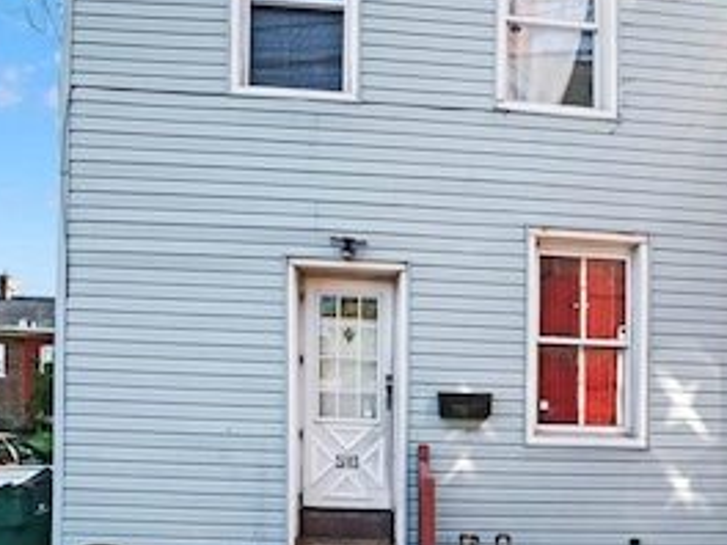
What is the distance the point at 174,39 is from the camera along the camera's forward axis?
24.1ft

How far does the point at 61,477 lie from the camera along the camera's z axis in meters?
7.13

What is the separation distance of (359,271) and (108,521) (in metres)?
2.51

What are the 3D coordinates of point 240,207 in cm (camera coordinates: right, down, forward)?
(-90, -48, 733)

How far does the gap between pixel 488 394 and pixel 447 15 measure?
9.58 feet

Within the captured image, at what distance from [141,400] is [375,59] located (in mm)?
3055

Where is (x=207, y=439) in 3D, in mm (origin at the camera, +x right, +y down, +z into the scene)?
(-1107, 1185, 7205)

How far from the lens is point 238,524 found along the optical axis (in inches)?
282

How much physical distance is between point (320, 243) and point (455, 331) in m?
1.20

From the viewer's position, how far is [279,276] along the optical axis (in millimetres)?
7337

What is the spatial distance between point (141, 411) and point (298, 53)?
2.92 m

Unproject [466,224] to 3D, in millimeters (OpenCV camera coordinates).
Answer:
(785, -368, 7512)

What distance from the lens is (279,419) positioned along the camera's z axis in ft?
23.8

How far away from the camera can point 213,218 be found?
7.31 metres

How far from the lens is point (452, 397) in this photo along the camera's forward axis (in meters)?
7.32

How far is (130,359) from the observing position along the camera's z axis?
7.21 m

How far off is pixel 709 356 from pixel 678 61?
92.6 inches

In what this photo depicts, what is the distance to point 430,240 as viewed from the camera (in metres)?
7.46
